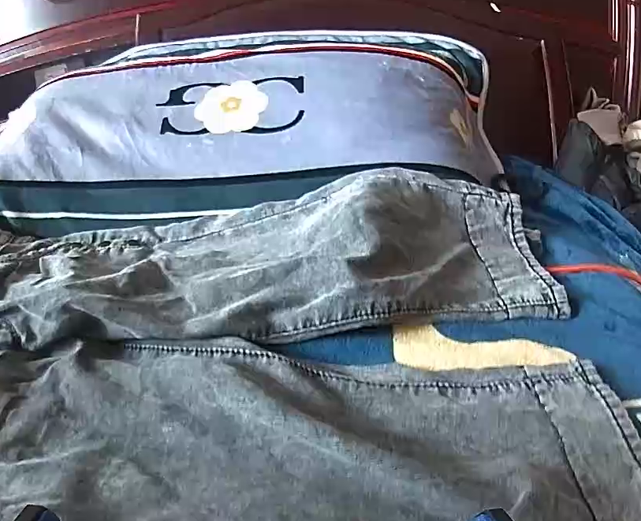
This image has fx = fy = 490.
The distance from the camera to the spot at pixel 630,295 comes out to 393 millimeters.
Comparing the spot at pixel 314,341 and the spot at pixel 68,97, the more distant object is the spot at pixel 68,97.
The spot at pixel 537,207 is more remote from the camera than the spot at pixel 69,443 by 284 millimeters.
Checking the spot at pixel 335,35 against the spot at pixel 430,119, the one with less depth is the spot at pixel 430,119.
